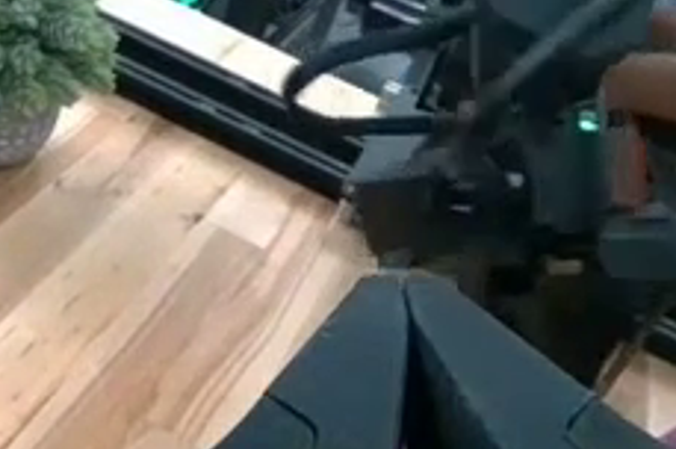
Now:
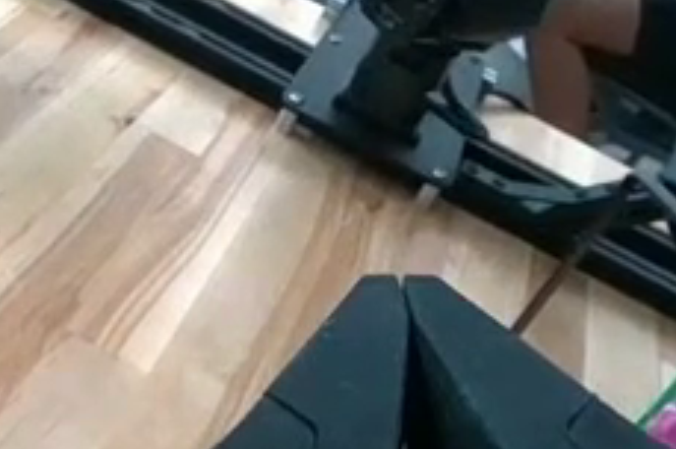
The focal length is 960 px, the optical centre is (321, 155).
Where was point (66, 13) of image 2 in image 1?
[135, 116]
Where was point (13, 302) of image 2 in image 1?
[97, 396]
